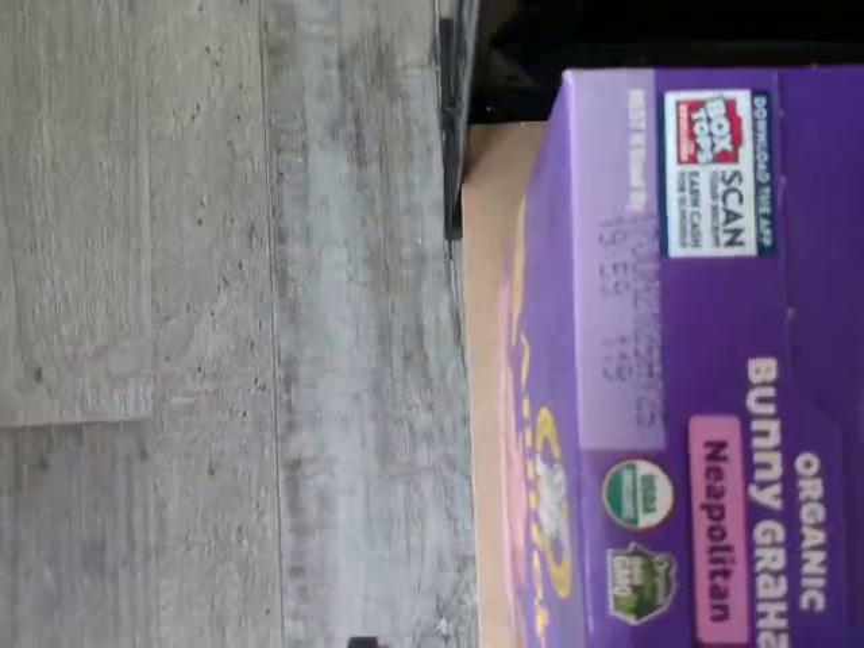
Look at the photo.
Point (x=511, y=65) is 12.3 centimeters above the floor.
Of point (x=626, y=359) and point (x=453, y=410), point (x=453, y=410) is lower.
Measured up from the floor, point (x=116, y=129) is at 0.0 centimeters.
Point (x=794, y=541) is 27.6 centimeters above the floor.
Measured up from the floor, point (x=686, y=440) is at 27.5 centimeters.
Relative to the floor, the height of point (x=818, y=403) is 27.6 centimeters.
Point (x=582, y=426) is 27.3 centimeters above the floor.
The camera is 39.1 centimeters above the floor.
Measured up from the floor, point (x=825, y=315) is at 27.6 centimeters.
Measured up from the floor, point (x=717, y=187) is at 27.6 centimeters.
